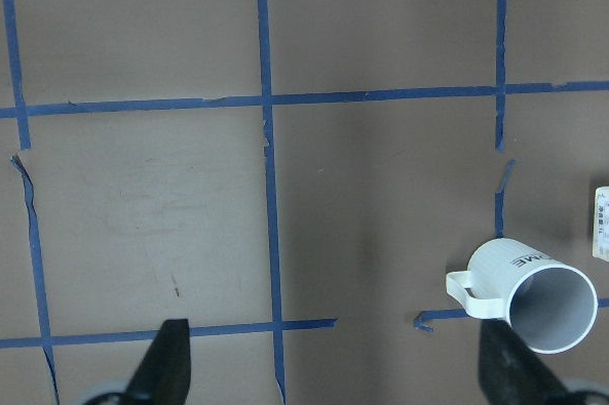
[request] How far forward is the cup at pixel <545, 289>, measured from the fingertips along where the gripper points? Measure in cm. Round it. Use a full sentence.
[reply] Only counting the approach direction, the cup at pixel <545, 289> is forward of the fingertip plane by 30 cm.
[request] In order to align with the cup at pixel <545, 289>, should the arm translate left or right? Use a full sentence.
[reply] In this image, the cup at pixel <545, 289> sits on the gripper's right.
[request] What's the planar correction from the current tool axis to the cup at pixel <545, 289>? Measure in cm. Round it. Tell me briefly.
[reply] Move the gripper 23 cm right and 11 cm down.
